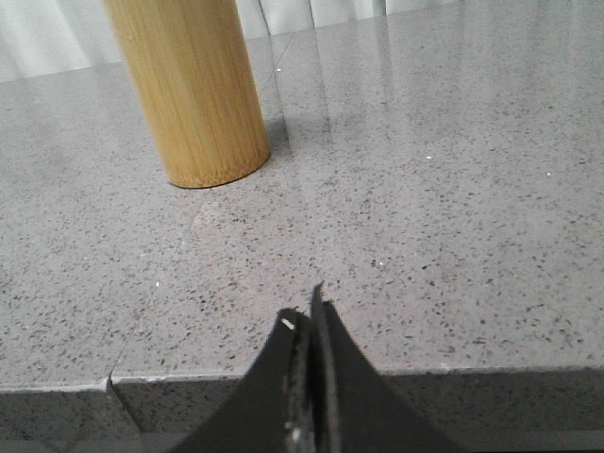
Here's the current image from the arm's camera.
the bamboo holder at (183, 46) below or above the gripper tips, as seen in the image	above
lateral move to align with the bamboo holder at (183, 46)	7.2 cm left
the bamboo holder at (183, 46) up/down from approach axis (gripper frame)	6.7 cm up
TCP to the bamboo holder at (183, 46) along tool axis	19.3 cm
